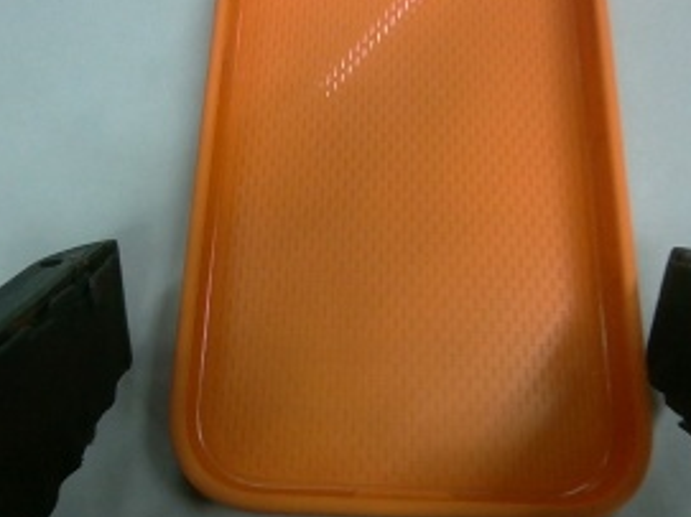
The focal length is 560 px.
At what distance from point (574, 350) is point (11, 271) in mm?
104

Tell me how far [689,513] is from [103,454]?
99 mm

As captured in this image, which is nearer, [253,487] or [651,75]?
[253,487]

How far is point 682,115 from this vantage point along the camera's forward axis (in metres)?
0.11

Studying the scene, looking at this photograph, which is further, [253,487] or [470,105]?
[470,105]

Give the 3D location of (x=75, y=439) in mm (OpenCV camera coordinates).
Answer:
(-35, 24, 72)

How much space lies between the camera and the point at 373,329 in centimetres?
9.8

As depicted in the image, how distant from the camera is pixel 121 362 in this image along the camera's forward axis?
0.289ft

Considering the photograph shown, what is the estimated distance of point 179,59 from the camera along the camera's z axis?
115 millimetres

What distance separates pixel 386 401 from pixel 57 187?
7.5 centimetres

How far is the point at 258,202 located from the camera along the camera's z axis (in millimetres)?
104

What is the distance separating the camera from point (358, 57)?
113 millimetres

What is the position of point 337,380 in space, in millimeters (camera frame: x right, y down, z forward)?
(-1, 21, 96)

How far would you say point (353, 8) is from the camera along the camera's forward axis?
4.55 inches

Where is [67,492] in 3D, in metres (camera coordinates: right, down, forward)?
(-0.047, 0.039, 0.092)

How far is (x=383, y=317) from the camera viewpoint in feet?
0.33

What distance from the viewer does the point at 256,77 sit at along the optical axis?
0.11 metres

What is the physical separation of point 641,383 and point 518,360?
0.063 feet

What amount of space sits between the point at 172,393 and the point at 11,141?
6.3cm

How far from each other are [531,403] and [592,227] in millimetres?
35
